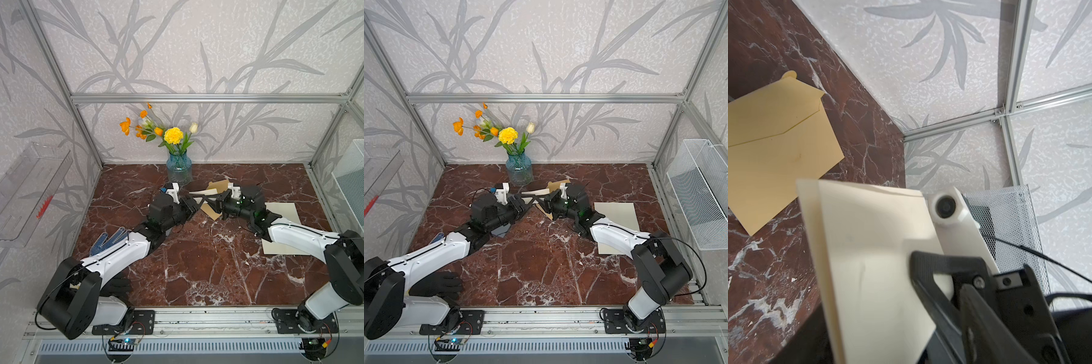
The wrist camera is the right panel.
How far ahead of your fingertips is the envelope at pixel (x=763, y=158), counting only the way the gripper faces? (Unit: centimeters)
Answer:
About 18.4 centimetres
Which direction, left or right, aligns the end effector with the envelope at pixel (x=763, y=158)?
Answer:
Left
